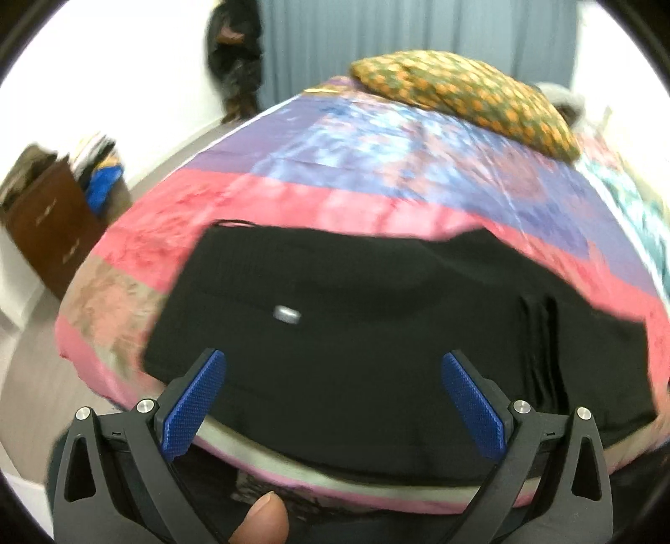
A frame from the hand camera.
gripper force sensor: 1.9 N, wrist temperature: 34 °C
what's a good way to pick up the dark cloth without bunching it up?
pinch it gently at an edge or corner and lift slowly so the fabric doesn't crumple.
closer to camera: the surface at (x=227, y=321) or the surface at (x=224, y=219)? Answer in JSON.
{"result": "surface at (x=227, y=321)"}
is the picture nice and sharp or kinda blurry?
it's a bit blurry, with soft detail on the fabric and the background.
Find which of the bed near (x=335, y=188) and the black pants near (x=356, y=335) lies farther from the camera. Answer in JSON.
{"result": "bed"}
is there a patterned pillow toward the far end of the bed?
yes, there's a green and orange-yellow patterned one there.
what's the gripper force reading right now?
1.9 N
